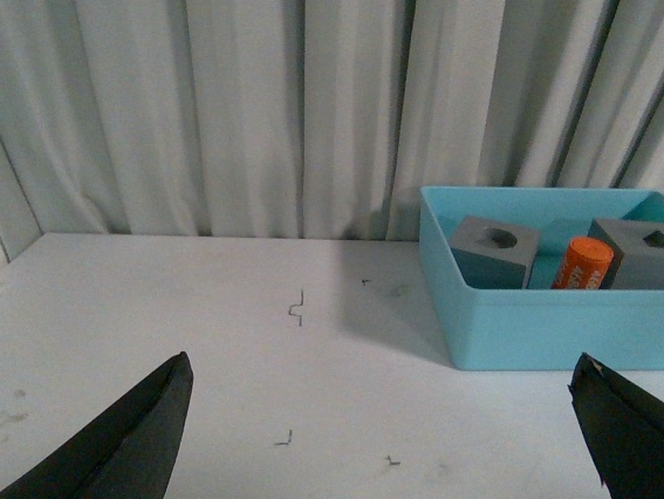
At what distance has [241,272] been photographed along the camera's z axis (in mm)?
602

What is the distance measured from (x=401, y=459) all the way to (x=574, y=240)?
0.298 m

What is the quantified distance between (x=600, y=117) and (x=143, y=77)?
555 mm

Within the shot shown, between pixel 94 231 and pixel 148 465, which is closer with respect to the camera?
pixel 148 465

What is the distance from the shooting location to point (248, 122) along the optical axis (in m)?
0.578

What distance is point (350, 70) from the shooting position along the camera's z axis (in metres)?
0.546

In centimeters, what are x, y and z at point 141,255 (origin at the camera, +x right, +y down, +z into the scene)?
(-25.9, 0.9, 63.0)

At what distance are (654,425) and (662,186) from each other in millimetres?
695

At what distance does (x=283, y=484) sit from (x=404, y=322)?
0.230m

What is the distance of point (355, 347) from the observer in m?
0.488

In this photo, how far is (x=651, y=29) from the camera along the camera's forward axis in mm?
518

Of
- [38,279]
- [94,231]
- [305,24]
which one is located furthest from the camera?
[94,231]

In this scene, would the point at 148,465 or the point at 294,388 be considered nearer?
the point at 148,465

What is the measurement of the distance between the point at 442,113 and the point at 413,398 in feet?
1.096

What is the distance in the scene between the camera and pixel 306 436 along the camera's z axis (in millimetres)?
390

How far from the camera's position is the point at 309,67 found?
542mm

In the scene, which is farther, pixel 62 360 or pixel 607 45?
pixel 607 45

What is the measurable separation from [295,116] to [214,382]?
332 millimetres

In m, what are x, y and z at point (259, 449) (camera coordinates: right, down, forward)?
(-0.060, 0.164, 0.379)

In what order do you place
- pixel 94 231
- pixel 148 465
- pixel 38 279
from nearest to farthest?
pixel 148 465 < pixel 38 279 < pixel 94 231

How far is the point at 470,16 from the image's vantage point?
1.657 ft

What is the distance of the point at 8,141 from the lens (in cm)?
59.3

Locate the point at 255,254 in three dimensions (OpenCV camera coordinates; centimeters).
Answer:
(-10.4, 0.7, 64.1)
